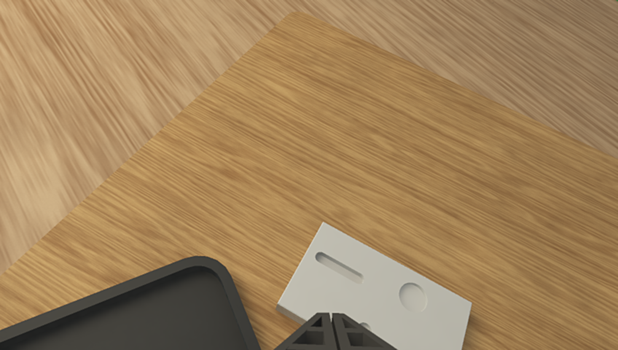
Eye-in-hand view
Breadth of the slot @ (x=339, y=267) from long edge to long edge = 0.7 cm
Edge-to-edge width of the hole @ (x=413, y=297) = 1.9 cm
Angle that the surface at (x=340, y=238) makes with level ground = 0°
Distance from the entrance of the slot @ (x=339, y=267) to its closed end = 0.5 cm
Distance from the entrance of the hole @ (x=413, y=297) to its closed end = 0.3 cm
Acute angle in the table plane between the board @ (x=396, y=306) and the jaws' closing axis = 25°
